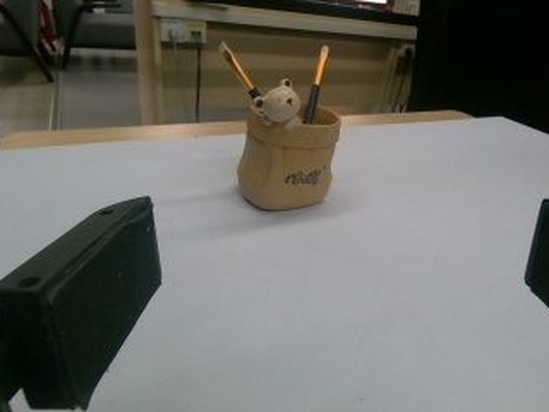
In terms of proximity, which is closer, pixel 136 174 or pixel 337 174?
pixel 136 174

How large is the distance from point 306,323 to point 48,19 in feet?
14.851

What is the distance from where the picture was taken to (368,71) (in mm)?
1883

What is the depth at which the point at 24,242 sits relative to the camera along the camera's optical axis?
261 mm

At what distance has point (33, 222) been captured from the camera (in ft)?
0.924

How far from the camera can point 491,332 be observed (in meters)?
0.224

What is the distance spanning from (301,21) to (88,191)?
149.8 cm

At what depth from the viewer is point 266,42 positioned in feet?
5.323

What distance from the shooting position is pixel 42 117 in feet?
7.684

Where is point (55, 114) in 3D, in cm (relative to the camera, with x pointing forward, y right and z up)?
(239.6, -134.3, 56.7)

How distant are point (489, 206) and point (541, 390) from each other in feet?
0.722

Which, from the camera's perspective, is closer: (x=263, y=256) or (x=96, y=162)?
(x=263, y=256)

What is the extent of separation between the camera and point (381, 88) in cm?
195.5

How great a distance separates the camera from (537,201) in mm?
391

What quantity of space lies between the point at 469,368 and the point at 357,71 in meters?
1.862

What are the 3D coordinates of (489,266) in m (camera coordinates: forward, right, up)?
(0.282, 0.171, -0.048)

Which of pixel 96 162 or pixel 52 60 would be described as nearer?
pixel 96 162

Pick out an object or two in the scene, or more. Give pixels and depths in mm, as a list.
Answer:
- pot (287,158): 294 mm
